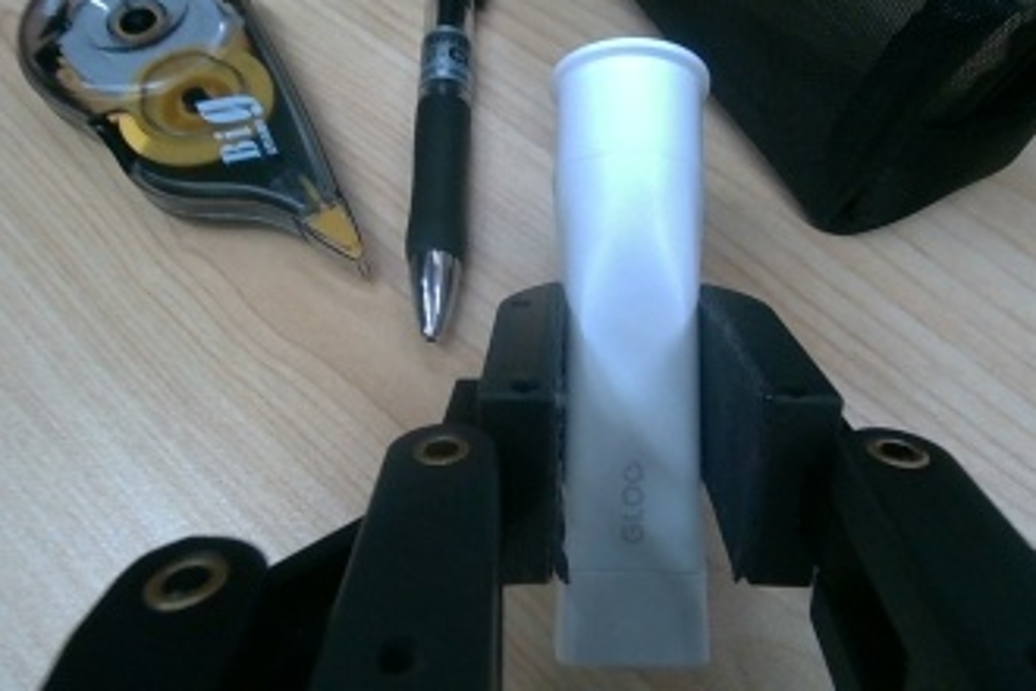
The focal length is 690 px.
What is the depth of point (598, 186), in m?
0.10
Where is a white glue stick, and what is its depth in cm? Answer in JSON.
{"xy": [629, 83], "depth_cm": 9.8}
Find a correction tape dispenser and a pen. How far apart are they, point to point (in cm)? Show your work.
Correction tape dispenser: at (152, 64), depth ~ 14.2 cm
Pen: at (434, 233), depth ~ 13.1 cm
Gap across the image ~ 7.2 cm
Depth gap = 14.2 - 13.1 = 1.1 cm
Straight-line distance = sqrt(gap across the image**2 + depth gap**2) = sqrt(7.2**2 + 1.1**2) = 7.3 cm
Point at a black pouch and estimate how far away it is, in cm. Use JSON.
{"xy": [896, 51], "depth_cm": 10.5}
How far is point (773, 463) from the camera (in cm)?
7.4
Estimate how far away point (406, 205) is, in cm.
14.5
